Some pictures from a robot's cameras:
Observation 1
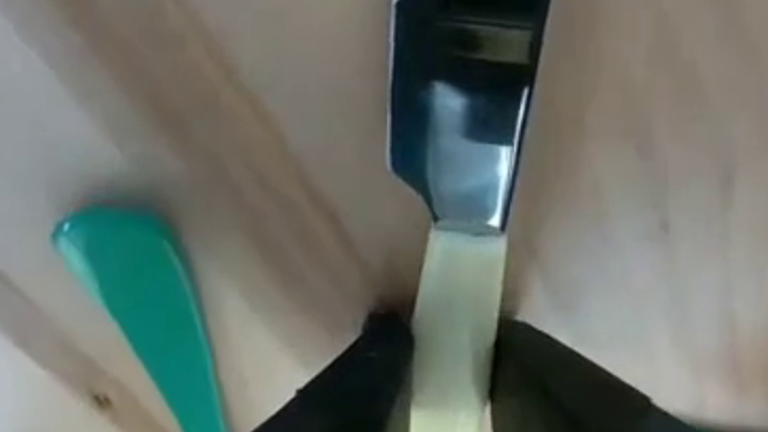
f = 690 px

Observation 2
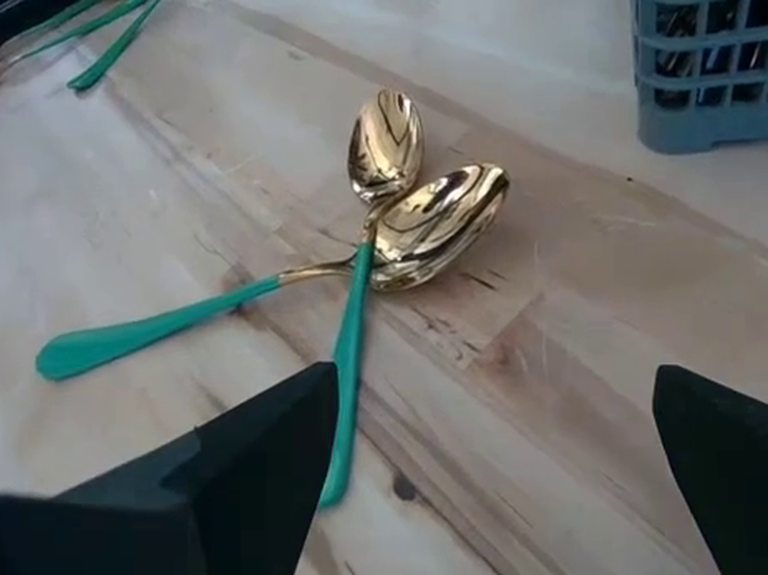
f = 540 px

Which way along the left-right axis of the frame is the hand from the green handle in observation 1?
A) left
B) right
B
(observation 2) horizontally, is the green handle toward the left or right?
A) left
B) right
A
